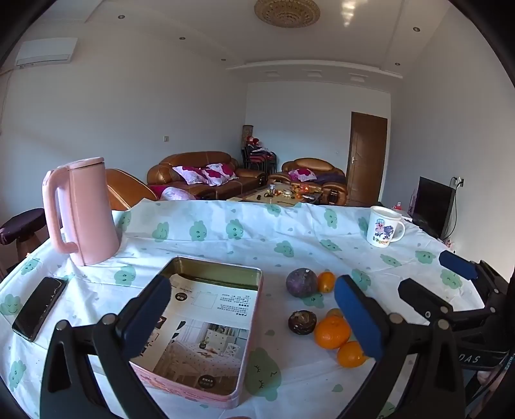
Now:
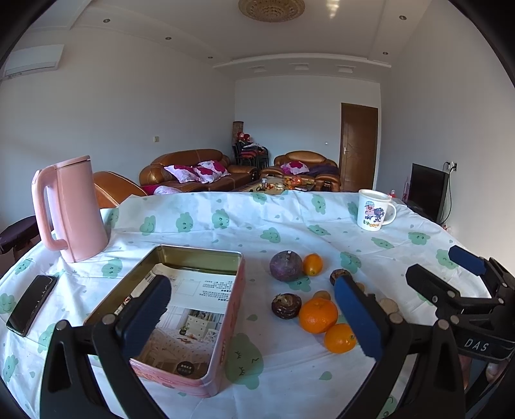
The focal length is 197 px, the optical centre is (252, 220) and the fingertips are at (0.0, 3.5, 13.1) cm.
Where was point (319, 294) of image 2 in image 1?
[333, 312]
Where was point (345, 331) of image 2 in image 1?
[357, 348]
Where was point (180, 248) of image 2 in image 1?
[197, 261]
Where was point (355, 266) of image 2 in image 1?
[365, 284]
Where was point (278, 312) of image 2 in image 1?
[294, 328]
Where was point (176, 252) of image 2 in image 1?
[193, 264]
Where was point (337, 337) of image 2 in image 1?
[349, 354]
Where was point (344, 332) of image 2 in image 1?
[356, 349]
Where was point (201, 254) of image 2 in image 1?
[219, 267]
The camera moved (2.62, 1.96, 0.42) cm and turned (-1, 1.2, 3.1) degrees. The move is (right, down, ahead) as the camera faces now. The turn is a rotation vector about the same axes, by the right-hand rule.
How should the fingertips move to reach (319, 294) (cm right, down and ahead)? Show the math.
Match in image 1: (333, 312)
Lens distortion: too large to triangulate
Depth by eye ≈ 23.9 cm
Right of the camera ≈ 9.0 cm
Down from the camera ≈ 9.9 cm
Offset = (right, down, depth) − fingertips = (9.0, 9.9, 23.9) − (0.0, 3.5, 13.1) = (9.0, 6.4, 10.8) cm
If I closed now, would that point be between the fingertips? no
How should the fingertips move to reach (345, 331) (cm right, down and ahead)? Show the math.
Match in image 1: (357, 348)
Lens distortion: too large to triangulate
Depth by eye ≈ 16.7 cm
Right of the camera ≈ 9.9 cm
Down from the camera ≈ 11.7 cm
Offset = (right, down, depth) − fingertips = (9.9, 11.7, 16.7) − (0.0, 3.5, 13.1) = (9.9, 8.2, 3.6) cm
If I closed now, would that point be between the fingertips? no
